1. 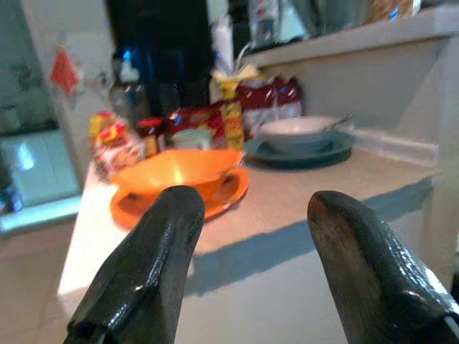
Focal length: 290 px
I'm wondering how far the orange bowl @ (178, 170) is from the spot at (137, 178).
7.5 cm

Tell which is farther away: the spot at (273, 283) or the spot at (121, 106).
Farther: the spot at (121, 106)

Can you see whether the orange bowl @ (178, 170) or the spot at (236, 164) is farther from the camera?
The orange bowl @ (178, 170), it's more distant.

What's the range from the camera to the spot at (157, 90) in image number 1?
82.7 cm.

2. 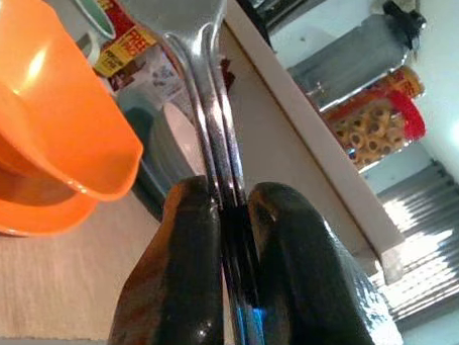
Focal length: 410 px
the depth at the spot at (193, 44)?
Estimated at 10.4 cm.

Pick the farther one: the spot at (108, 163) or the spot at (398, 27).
The spot at (398, 27) is deeper.

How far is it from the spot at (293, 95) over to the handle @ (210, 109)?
~54.8 cm

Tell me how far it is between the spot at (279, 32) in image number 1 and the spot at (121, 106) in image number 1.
Roughly 53.9 cm in a straight line.

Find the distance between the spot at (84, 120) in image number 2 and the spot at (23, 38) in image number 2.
Looks like 7.8 cm.

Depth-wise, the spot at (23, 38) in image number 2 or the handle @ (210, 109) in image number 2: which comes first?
The handle @ (210, 109) in image number 2 is nearer the lens.

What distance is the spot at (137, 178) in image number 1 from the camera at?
Approximately 46.0 cm.

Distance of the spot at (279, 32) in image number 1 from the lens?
About 90.6 cm.

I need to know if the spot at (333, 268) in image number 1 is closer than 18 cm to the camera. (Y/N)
Y

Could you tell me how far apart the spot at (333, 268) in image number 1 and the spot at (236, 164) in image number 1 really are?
My estimate is 35.0 cm.

